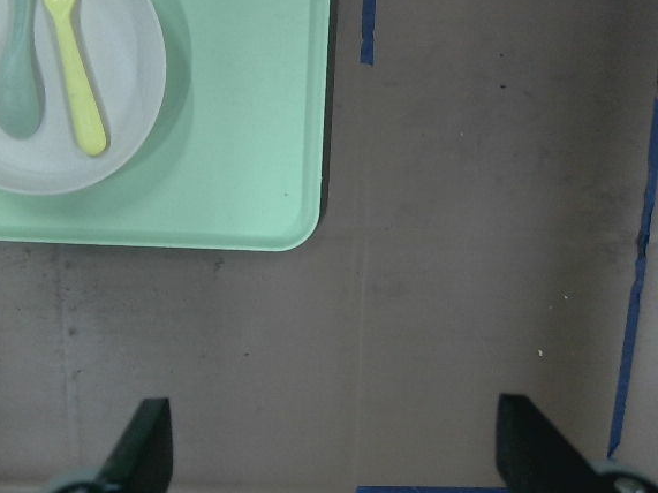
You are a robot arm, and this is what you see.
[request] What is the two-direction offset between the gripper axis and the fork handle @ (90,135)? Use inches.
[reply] 7 to the left; 4 up
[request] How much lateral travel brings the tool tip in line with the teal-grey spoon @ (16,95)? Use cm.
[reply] 23 to the left
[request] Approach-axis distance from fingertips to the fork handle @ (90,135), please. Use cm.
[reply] 27
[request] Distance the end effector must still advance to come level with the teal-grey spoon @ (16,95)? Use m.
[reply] 0.27
